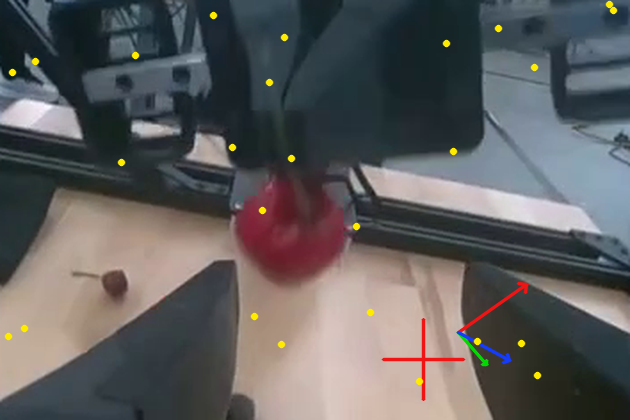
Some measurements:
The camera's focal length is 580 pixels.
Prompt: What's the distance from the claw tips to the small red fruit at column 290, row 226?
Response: Approx. 0.8 inches.

